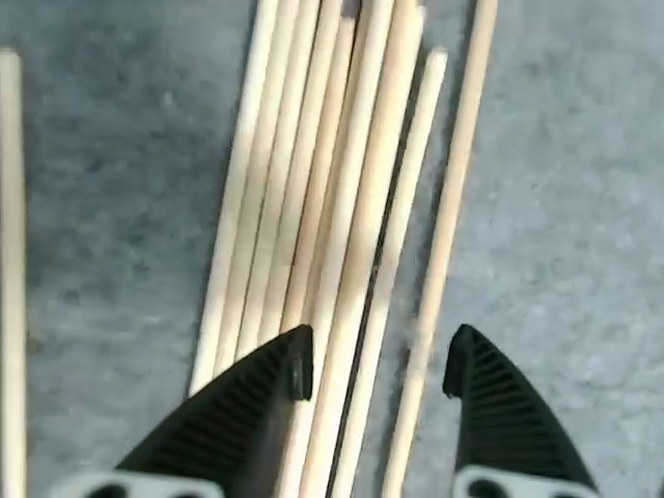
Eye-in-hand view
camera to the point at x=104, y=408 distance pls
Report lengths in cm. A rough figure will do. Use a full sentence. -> The point at x=104, y=408 is at a depth of 14 centimeters.
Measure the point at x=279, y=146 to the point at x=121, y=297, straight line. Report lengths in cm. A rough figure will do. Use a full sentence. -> The distance from the point at x=279, y=146 to the point at x=121, y=297 is 6 centimeters.
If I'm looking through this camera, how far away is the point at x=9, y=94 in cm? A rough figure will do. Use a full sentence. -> From where the picture was taken, the point at x=9, y=94 is about 13 centimeters away.
